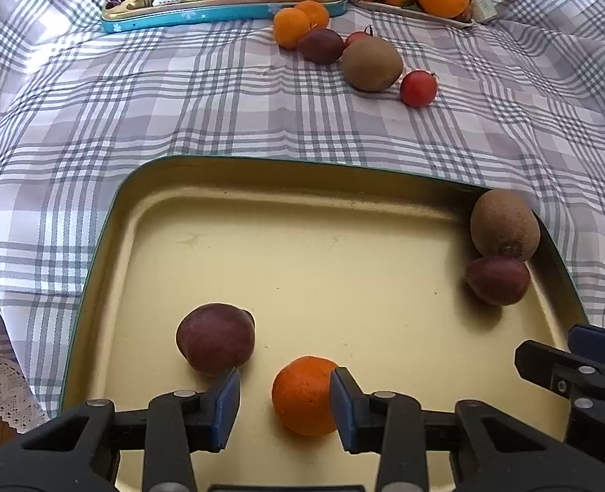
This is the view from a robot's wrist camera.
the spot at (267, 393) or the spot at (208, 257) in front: spot at (267, 393)
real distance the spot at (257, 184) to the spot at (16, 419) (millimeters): 368
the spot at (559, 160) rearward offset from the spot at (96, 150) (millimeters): 49
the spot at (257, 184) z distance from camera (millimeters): 268
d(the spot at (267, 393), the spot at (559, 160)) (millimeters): 344
